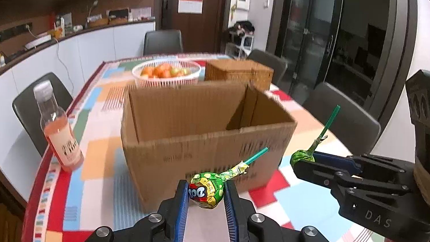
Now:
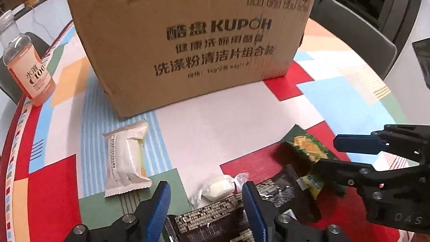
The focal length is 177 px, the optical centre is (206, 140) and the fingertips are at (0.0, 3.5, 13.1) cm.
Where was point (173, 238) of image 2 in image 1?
out of view
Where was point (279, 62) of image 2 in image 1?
[261, 179]
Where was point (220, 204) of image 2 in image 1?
out of view
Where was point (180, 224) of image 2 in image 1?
out of view
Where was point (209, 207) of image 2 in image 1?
out of view
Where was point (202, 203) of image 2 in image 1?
out of view
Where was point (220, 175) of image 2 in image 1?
out of view
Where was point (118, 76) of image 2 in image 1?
[152, 193]
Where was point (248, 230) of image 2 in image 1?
out of view
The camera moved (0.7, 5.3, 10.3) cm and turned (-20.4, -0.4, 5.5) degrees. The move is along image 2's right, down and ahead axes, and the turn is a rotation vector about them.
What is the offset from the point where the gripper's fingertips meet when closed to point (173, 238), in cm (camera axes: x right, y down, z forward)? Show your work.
Same point in image 1: out of view, so can't triangulate
Depth by eye ≈ 11.7 cm
Right of the camera ≈ -2.5 cm
Down from the camera ≈ 7.4 cm
From the fingertips = (right, down, depth) - fingertips = (-2.5, 7.4, 11.7) - (0.0, 3.5, 13.1) = (-2.5, 3.9, -1.4) cm
Would closing now pinch that exact spot? no
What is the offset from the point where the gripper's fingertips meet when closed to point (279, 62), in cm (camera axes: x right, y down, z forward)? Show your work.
Same point in image 1: (261, 179)
Lens distortion: too large to triangulate
Depth by eye ≈ 19.5 cm
Right of the camera ≈ 9.4 cm
Down from the camera ≈ -10.0 cm
From the fingertips = (right, down, depth) - fingertips = (9.4, -10.0, 19.5) - (0.0, 3.5, 13.1) = (9.4, -13.5, 6.4) cm
Would closing now pinch that exact spot? no
